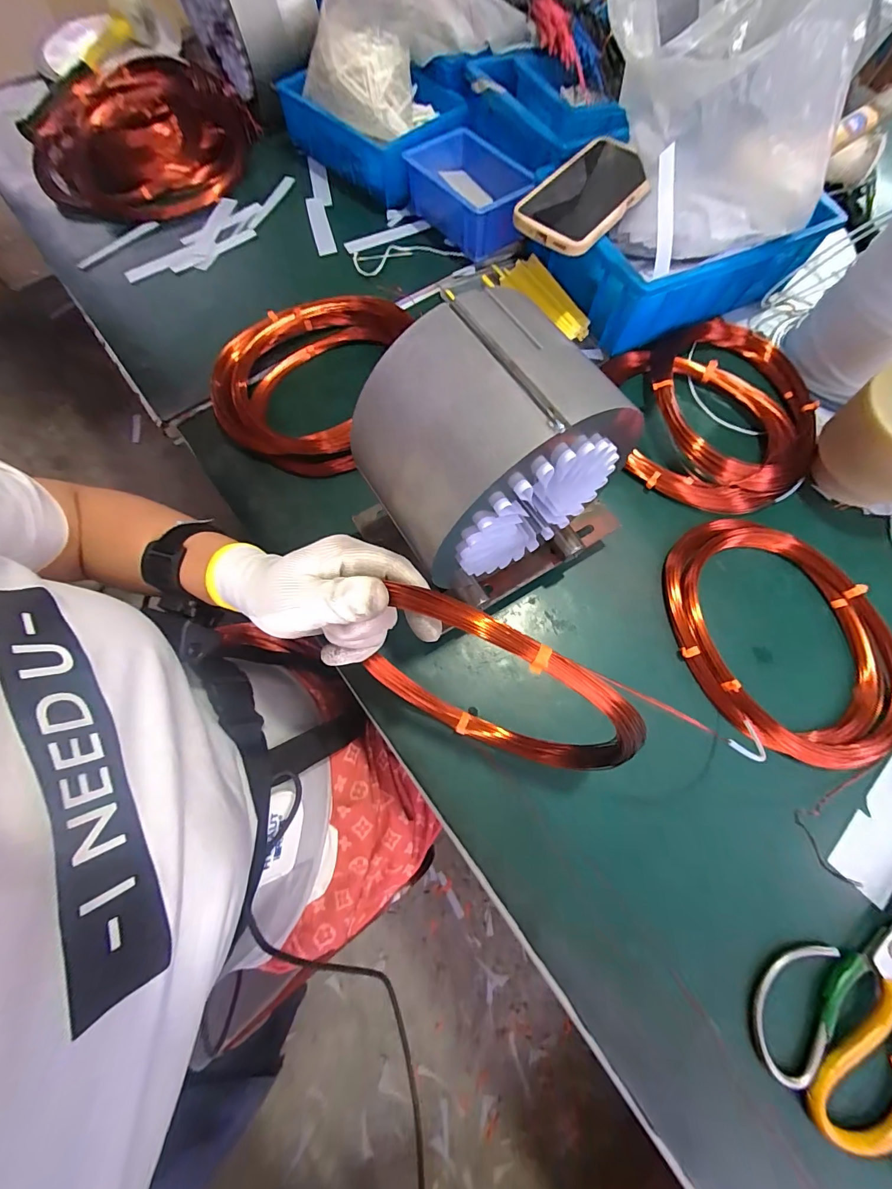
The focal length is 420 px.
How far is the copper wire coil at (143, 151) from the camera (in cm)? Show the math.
Edges: (31, 137), (256, 137)
True size ≈ 28.8 cm
Size in pixels = 256 - 31 = 225 px
Depth = focal length · true size / size in pixels = 420 · 28.8 / 225 = 53.8 cm
